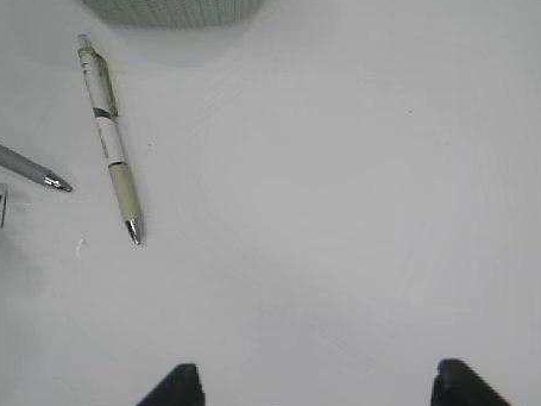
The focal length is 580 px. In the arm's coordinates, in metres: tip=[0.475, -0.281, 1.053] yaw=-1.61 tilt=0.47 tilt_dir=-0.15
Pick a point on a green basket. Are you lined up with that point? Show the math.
Green basket: pixel (150, 16)
Going straight down, the gripper lands at: (285, 309)
Gap right in the picture: about -0.088 m
Gap up in the picture: about 0.195 m
Picture right, in the arm's axes = (cos(yaw), sin(yaw)) = (cos(-1.61), sin(-1.61)) = (-0.039, -0.999)
Picture up, in the arm's axes = (-sin(yaw), cos(yaw)) = (0.999, -0.039)
Move = gap right * picture right + gap up * picture up = -0.088 * (-0.039, -0.999) + 0.195 * (0.999, -0.039) = (0.198, 0.080) m
New position = tip + move = (0.475, -0.281) + (0.198, 0.080) = (0.673, -0.201) m
Distance to move = sqrt(0.198^2 + 0.080^2) = 0.214 m
Lined up (within 0.02 m)? 0.214 >= 0.02, so no
